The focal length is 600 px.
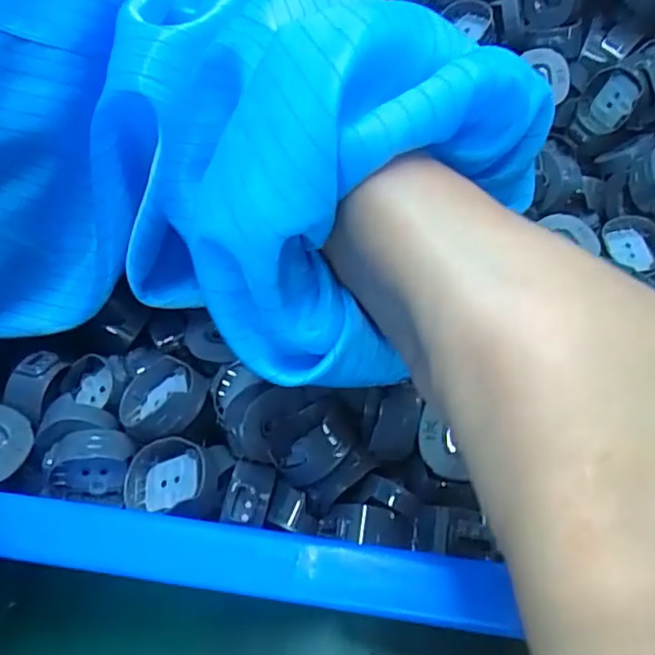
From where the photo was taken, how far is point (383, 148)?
0.113m

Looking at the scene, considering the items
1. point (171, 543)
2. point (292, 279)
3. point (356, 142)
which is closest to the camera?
point (356, 142)

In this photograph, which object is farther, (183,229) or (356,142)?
(183,229)

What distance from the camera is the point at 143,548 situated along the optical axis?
0.160 m

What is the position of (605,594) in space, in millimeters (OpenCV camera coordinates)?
(34, 32, 73)

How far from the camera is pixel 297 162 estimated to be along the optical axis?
0.354ft

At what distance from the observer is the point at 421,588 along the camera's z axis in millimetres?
150

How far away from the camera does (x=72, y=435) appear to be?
0.663 ft

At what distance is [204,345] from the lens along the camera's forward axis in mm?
228

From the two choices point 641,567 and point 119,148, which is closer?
point 641,567

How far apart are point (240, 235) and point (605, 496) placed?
0.075 metres

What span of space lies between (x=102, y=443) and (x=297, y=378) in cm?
9.9

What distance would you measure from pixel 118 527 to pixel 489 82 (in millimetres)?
144

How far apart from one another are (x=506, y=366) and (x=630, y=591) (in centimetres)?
3.1

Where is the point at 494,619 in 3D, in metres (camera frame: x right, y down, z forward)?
(0.041, 0.071, 0.147)

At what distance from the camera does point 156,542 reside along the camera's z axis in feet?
0.528

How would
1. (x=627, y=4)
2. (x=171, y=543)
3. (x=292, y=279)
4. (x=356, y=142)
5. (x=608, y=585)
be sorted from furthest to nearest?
(x=627, y=4), (x=171, y=543), (x=292, y=279), (x=356, y=142), (x=608, y=585)

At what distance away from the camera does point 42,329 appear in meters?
0.214

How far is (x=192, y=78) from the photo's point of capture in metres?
0.154

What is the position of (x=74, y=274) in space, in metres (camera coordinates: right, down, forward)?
(-0.091, -0.019, 0.217)

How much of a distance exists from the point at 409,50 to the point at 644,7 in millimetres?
218

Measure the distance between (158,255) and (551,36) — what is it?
19.6cm

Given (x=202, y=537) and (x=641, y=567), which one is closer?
(x=641, y=567)
